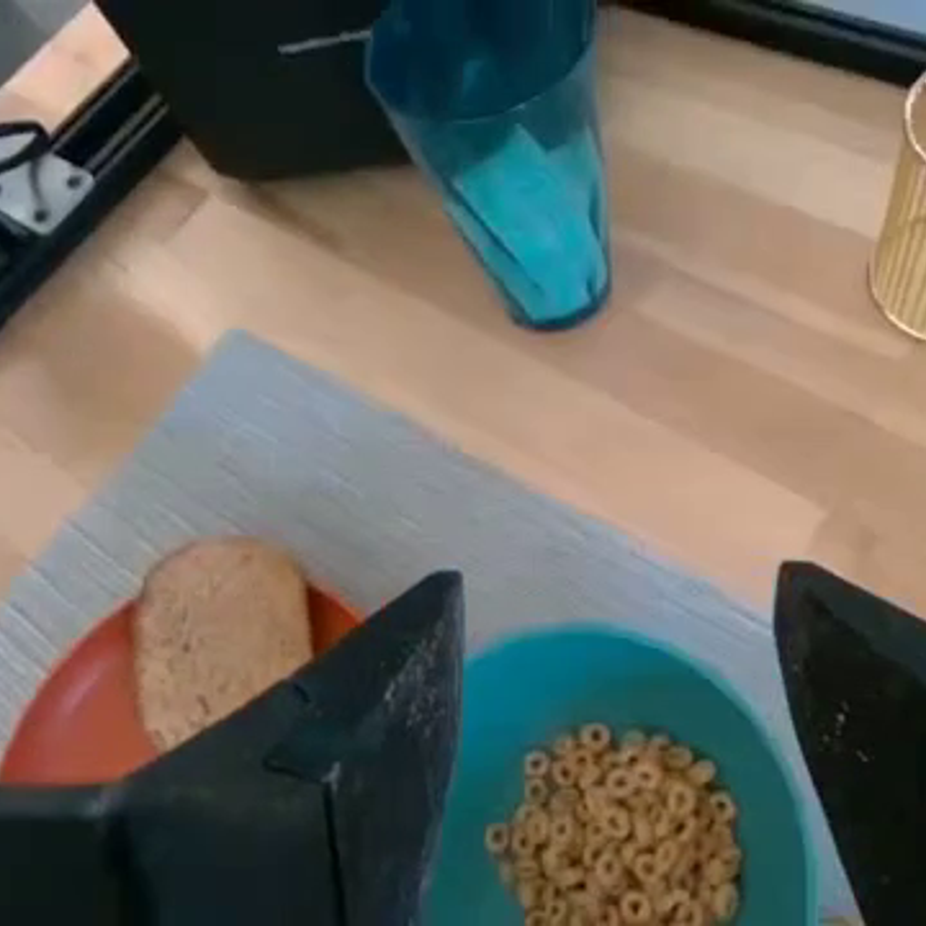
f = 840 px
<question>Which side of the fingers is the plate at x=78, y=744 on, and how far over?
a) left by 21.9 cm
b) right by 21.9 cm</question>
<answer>a</answer>
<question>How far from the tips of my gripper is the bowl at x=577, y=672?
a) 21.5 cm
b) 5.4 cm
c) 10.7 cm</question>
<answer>a</answer>
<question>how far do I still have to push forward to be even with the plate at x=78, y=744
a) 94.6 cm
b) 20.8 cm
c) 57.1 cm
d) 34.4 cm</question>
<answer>b</answer>
